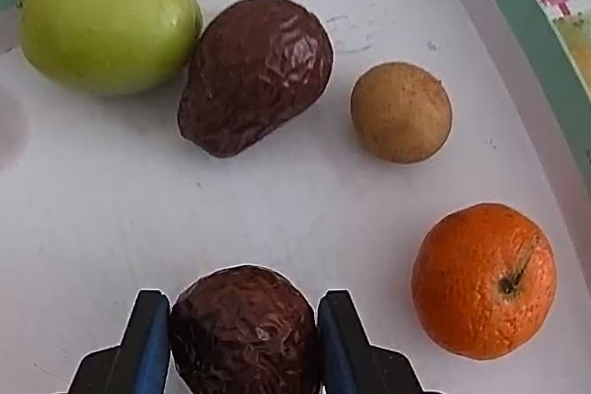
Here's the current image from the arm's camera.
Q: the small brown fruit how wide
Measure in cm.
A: approx. 2.6 cm
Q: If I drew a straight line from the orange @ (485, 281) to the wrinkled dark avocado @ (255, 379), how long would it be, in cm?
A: approx. 5.3 cm
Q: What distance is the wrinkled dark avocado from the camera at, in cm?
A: approx. 10.3 cm
